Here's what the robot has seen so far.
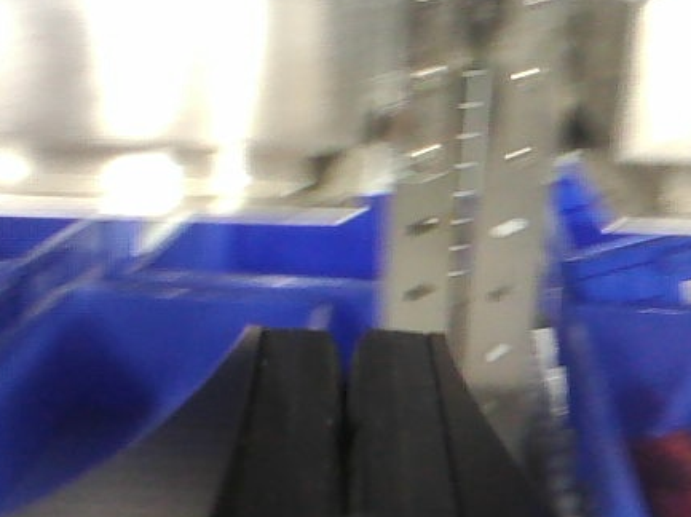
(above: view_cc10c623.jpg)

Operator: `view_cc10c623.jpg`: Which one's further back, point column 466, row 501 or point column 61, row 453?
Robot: point column 61, row 453
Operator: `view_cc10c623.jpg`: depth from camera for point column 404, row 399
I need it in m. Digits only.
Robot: 0.100
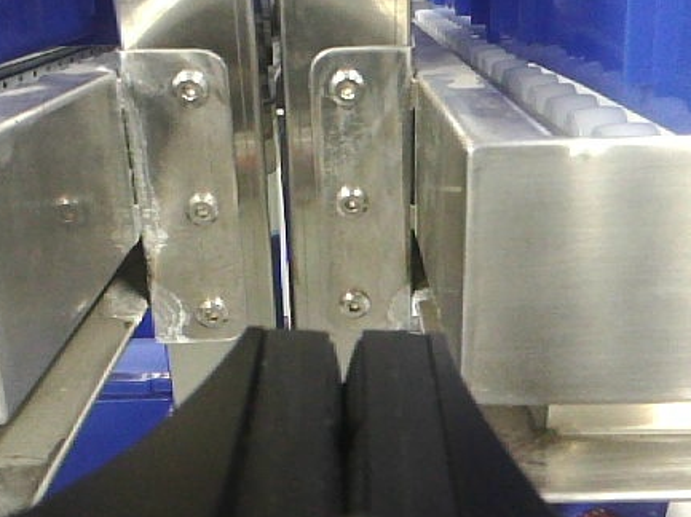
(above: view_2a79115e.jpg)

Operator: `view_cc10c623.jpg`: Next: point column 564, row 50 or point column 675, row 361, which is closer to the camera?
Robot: point column 564, row 50
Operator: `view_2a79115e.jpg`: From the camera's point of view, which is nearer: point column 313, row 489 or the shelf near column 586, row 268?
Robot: point column 313, row 489
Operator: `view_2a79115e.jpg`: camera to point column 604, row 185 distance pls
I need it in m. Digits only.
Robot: 0.183
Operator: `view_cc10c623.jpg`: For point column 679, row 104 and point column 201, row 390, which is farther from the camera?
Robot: point column 679, row 104
